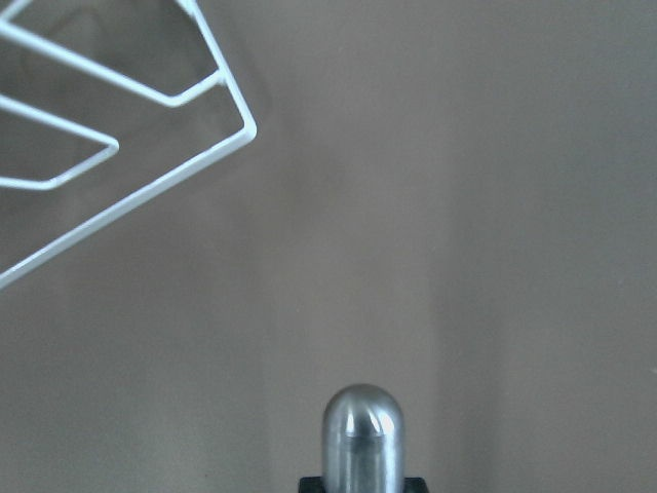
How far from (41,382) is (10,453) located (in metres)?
0.050

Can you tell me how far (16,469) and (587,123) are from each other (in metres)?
0.391

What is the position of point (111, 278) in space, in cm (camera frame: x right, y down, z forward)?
(-13.1, 1.8, 28.7)

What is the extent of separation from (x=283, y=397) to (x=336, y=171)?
132 mm

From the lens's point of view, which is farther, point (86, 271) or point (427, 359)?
point (86, 271)

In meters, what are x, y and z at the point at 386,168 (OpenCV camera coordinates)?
(0.032, -0.044, 0.264)

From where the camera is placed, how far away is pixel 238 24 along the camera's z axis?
276mm

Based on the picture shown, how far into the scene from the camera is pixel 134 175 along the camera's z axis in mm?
289

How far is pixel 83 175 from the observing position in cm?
29.4

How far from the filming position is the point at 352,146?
26.6 centimetres

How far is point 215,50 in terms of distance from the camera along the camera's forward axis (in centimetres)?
27.6

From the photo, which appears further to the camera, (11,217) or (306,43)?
(11,217)

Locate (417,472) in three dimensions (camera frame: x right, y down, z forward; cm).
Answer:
(4.9, 12.3, 26.3)

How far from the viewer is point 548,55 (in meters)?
0.253

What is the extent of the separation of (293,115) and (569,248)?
0.548ft

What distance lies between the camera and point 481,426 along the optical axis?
260 mm

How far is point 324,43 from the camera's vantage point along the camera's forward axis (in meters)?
0.268

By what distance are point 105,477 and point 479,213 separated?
27.0 centimetres

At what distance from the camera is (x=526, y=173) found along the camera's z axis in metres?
0.255

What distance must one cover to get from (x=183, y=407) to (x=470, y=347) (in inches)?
6.65
